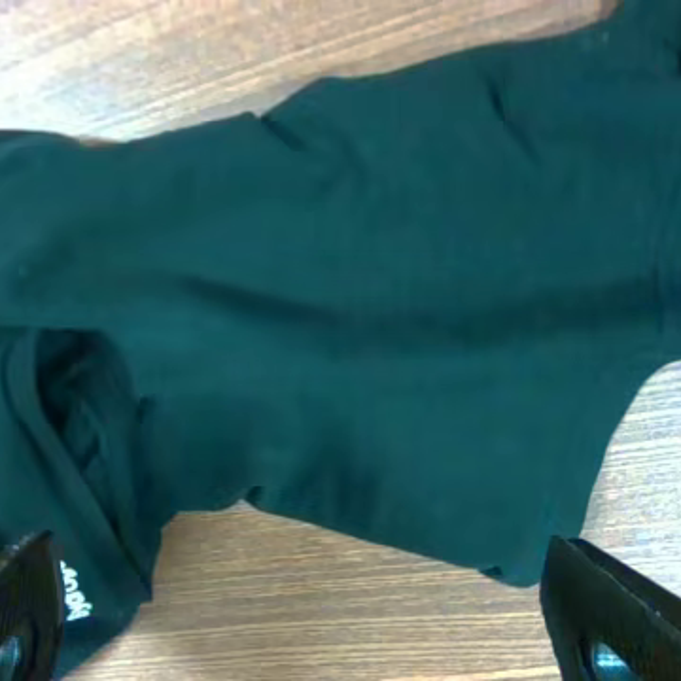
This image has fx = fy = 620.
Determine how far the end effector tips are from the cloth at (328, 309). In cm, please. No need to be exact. 17
